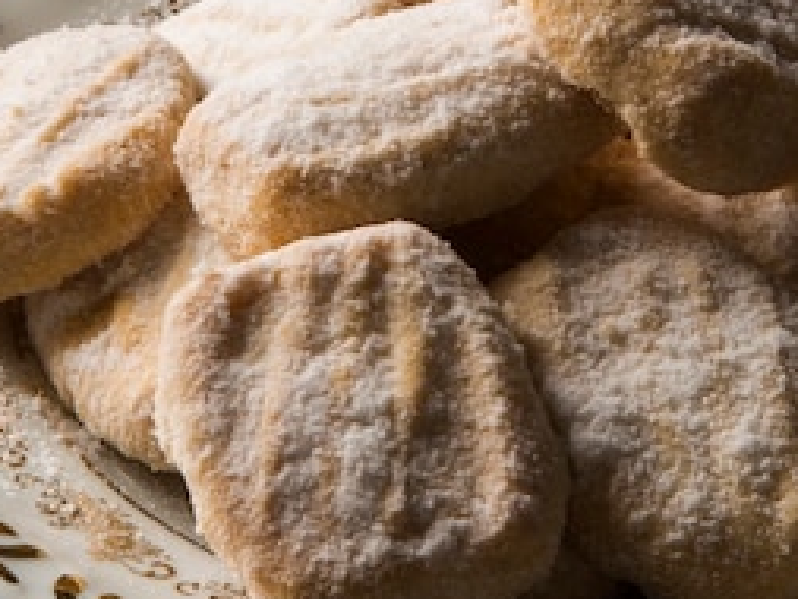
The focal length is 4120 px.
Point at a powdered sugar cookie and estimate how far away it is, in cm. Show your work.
Position in the image: (386, 127)
Endpoints: (181, 171), (578, 89)
Span in pixels = √((578 − 181)² + (171 − 89)²) = 405 px
True span ≈ 5.1 cm
Depth = focal length × true span ÷ span in pixels = 4120 × 5.1 ÷ 405 = 51.9 cm
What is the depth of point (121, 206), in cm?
52.4
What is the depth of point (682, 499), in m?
0.493
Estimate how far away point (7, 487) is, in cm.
50.2
